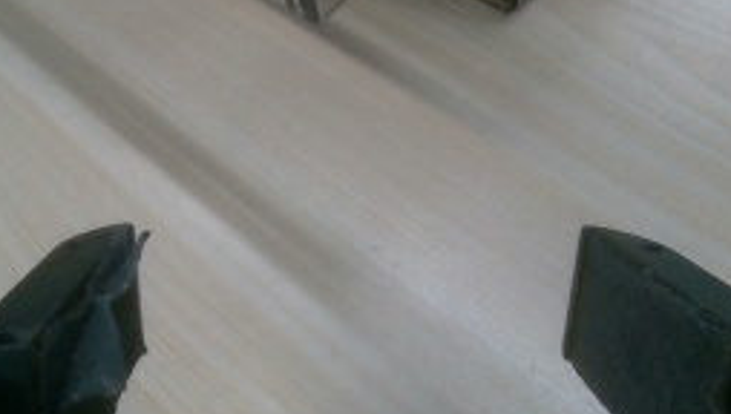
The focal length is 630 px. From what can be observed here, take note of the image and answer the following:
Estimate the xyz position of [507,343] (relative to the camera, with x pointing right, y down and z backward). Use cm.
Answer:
(3.5, 3.5, -16.3)

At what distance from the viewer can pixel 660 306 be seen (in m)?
0.083

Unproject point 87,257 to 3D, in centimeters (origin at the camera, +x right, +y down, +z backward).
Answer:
(-3.8, 0.7, -8.2)

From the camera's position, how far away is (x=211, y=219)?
182mm

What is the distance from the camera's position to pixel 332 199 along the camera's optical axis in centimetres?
18.3

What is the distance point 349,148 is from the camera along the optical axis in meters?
0.191

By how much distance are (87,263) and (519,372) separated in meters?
0.114

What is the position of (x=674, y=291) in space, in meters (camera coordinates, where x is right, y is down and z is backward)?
(0.038, 0.010, -0.081)

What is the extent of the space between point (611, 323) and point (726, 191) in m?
0.108

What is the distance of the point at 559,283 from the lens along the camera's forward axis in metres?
0.170

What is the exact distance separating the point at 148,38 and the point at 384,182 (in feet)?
0.337

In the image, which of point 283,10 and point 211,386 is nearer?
point 211,386

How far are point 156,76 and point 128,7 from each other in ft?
0.122

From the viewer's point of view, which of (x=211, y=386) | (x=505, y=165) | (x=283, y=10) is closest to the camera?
(x=211, y=386)

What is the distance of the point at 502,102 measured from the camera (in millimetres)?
196

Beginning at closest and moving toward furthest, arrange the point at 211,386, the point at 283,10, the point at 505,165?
the point at 211,386, the point at 505,165, the point at 283,10

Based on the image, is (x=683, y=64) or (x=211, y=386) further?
(x=683, y=64)

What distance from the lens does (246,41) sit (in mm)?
213

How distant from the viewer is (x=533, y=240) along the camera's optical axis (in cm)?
17.5

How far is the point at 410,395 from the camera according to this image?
157 mm

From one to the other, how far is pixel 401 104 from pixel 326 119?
24 millimetres

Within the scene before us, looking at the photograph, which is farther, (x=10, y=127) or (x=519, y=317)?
(x=10, y=127)

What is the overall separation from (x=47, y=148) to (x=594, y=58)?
0.580ft
